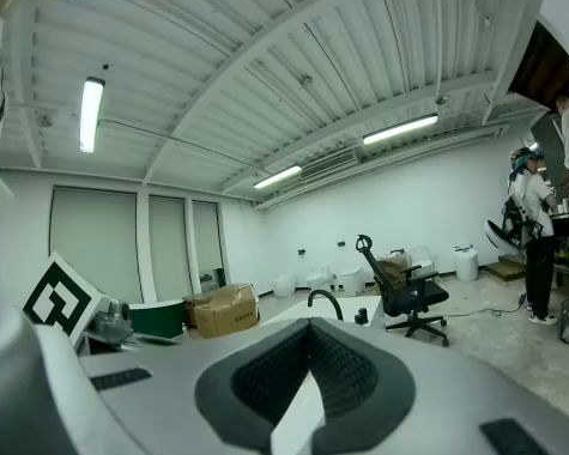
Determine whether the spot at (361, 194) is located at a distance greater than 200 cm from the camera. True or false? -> True.
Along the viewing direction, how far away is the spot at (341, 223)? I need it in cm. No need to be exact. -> Approximately 397 cm.
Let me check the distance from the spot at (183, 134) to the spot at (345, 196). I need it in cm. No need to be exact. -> approx 334 cm
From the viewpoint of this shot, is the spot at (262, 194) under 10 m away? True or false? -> True.
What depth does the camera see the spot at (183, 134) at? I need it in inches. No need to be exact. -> 92 in.
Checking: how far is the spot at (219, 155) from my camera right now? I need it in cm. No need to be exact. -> The camera is 287 cm from the spot at (219, 155).
